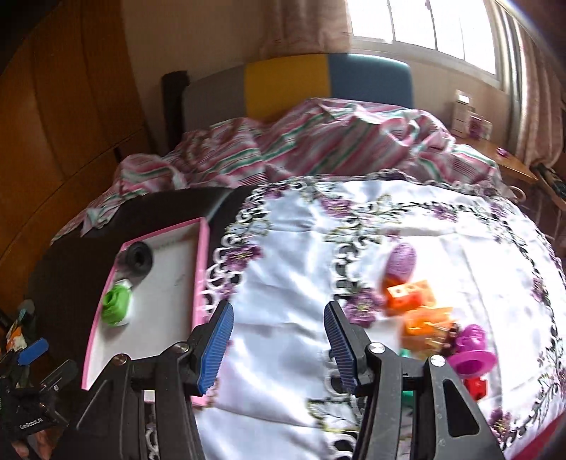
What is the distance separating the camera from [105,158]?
0.888 metres

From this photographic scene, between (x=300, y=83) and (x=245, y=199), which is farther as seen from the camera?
(x=300, y=83)

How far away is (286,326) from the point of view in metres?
0.236

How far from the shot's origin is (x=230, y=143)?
2.138 feet

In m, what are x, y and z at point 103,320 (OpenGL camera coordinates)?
(-0.259, -0.108, -0.232)

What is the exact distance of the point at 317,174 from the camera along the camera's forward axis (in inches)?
23.12

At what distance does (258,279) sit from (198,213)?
0.241 metres

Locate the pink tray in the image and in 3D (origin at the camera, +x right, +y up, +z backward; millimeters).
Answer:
(202, 268), at (-106, -29, -292)

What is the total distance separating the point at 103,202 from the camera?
1.895 ft

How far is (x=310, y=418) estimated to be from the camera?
15.8 cm

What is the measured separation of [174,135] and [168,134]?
4.7cm

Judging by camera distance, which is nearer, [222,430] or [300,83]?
[222,430]

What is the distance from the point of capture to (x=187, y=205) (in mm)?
479

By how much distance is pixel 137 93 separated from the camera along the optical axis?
98.5 cm

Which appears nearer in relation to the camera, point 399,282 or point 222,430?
point 222,430

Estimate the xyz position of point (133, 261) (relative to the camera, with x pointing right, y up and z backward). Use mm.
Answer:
(-234, -23, -297)

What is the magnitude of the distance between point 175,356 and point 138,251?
317mm

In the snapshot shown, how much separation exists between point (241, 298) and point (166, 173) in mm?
562
